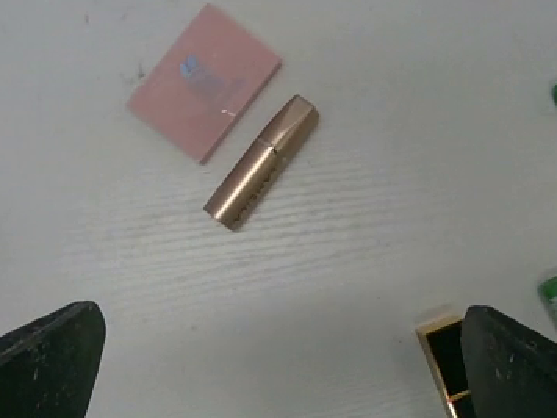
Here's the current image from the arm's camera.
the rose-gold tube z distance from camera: 32.2 cm
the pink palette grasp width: 7.1 cm
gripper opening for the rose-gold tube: 2.0 cm
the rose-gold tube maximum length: 7.8 cm
